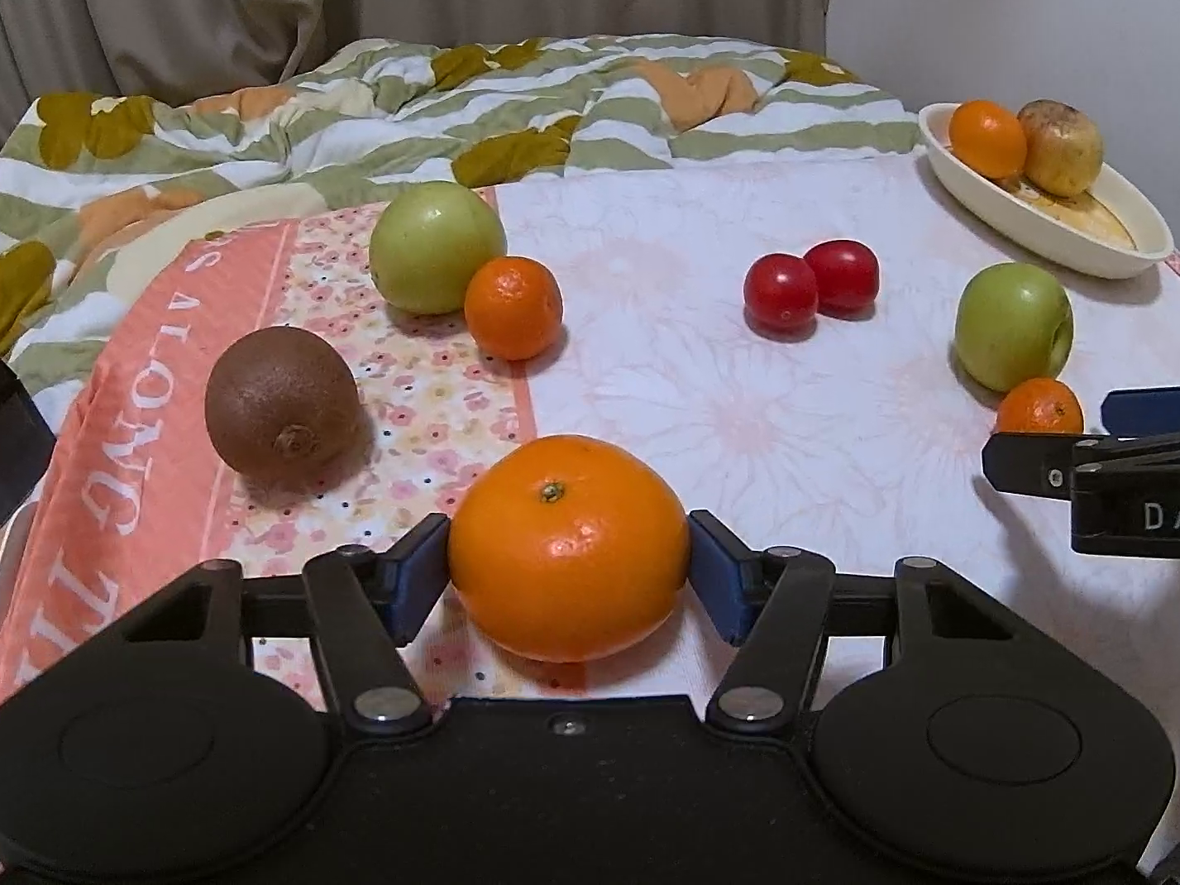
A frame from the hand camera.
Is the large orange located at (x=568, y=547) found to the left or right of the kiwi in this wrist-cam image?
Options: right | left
right
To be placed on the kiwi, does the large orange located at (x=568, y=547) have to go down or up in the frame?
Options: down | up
up
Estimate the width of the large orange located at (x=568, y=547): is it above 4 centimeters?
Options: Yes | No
Yes
